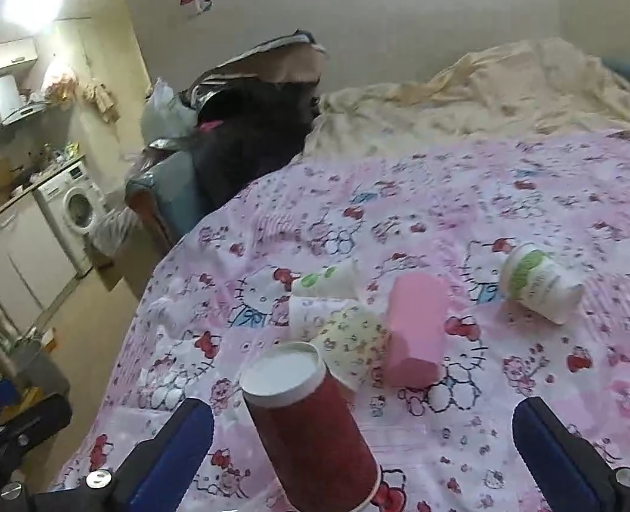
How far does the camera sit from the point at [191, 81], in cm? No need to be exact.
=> 163 centimetres
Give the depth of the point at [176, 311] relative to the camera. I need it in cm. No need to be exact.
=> 54 centimetres
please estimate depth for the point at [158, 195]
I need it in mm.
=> 645 millimetres
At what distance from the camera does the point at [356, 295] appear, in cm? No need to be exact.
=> 42 centimetres
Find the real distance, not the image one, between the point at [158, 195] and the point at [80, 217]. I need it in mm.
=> 2513 millimetres
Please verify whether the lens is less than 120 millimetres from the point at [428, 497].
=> no
